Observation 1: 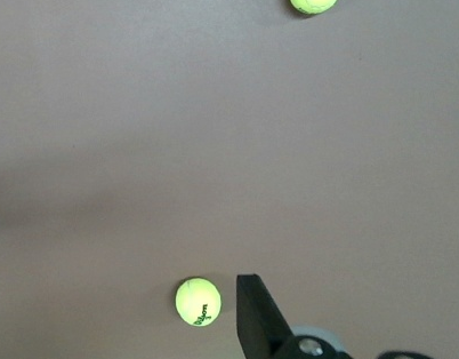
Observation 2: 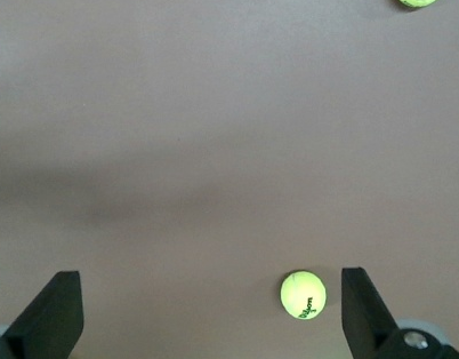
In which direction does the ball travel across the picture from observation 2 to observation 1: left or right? Left
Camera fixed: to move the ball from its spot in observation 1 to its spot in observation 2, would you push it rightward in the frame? Yes
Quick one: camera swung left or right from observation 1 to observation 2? Left
